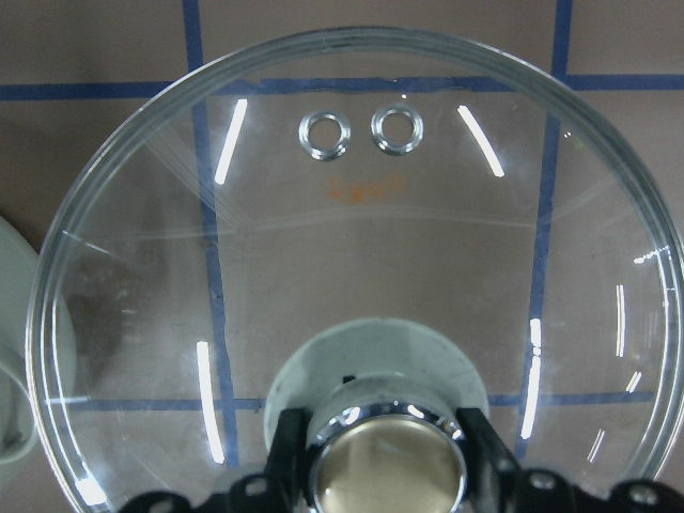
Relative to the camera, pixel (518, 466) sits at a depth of 11.9 cm.
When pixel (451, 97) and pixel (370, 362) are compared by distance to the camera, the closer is pixel (370, 362).
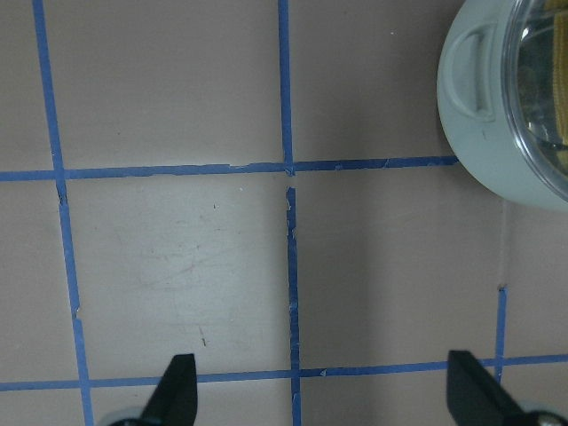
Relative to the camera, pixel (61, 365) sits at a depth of 46.6 cm.
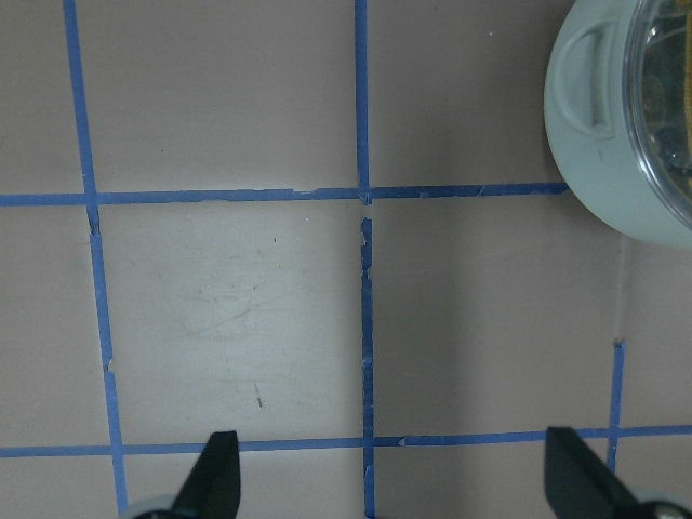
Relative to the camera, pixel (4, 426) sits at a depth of 47.4 cm.
